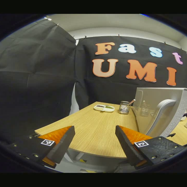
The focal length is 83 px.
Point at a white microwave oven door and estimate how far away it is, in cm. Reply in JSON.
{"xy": [161, 114], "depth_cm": 17.3}
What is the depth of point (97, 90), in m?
1.042
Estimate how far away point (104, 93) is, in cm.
101.4
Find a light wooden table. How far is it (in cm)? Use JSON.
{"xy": [96, 129], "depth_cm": 35.1}
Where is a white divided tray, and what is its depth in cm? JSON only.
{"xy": [104, 107], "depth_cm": 70.5}
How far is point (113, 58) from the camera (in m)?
0.925
